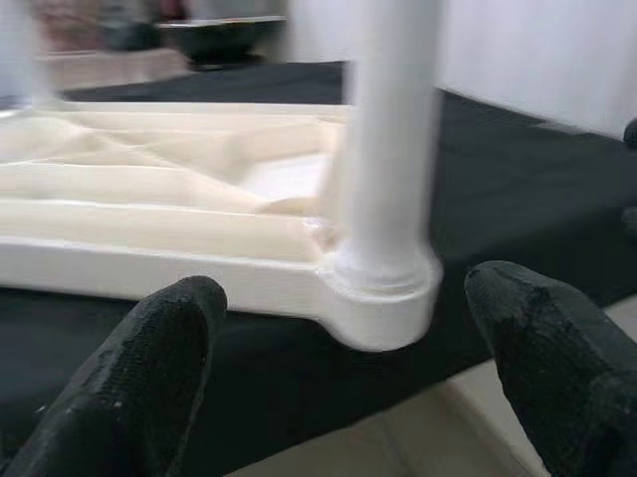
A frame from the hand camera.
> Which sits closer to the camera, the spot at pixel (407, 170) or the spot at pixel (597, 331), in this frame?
spot at pixel (597, 331)
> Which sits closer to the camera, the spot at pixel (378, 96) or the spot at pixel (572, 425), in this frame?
spot at pixel (572, 425)
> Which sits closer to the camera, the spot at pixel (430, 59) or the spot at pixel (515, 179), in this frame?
spot at pixel (430, 59)
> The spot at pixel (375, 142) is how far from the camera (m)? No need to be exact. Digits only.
0.19
